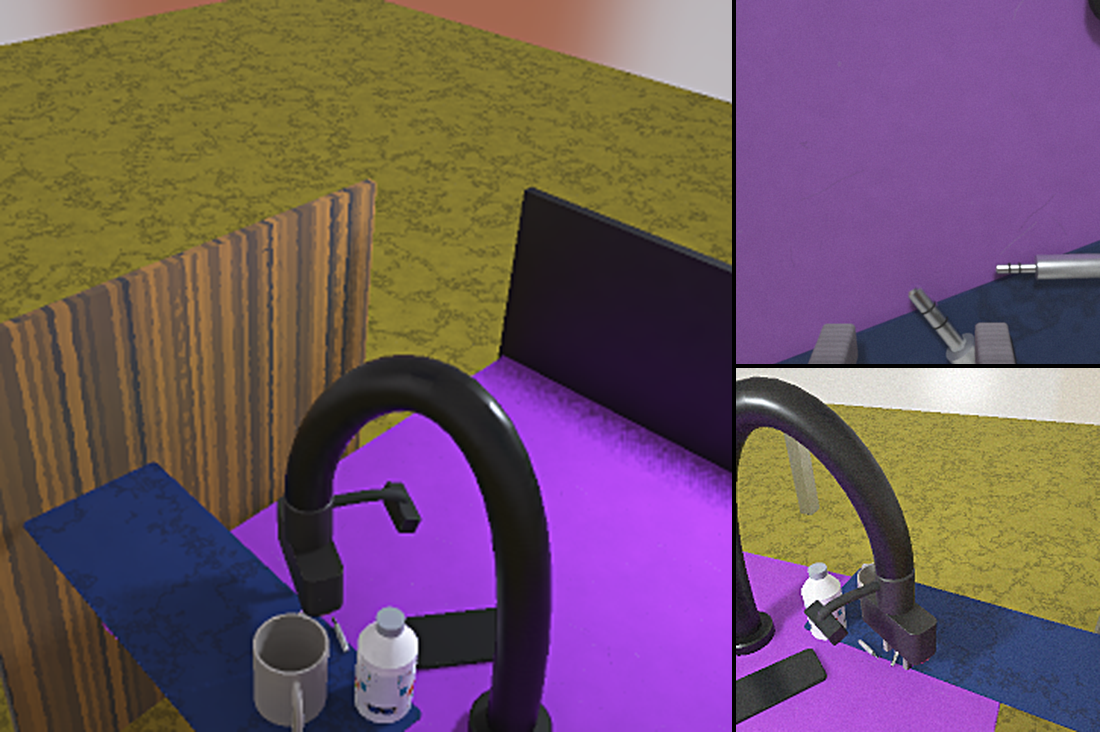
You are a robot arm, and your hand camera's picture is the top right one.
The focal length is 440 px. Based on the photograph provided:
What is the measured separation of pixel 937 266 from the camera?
0.520ft

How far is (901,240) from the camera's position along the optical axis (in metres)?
0.156

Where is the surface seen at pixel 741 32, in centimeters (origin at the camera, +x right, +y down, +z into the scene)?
(-5.3, -4.5, 13.8)

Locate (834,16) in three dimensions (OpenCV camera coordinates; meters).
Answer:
(-0.025, -0.050, 0.134)

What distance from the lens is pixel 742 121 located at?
147mm

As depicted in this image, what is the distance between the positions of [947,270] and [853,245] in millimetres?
35

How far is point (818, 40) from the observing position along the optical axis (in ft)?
0.448

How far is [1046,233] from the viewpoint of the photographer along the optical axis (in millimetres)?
151

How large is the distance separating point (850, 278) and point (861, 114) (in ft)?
0.200

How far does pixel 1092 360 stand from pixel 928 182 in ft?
0.312

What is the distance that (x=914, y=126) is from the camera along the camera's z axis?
0.143 metres

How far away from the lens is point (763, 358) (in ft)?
0.581

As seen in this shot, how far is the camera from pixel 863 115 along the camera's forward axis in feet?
0.469

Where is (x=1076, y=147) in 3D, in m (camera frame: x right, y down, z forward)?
(0.052, -0.011, 0.141)

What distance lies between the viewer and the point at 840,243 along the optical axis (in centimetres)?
15.8
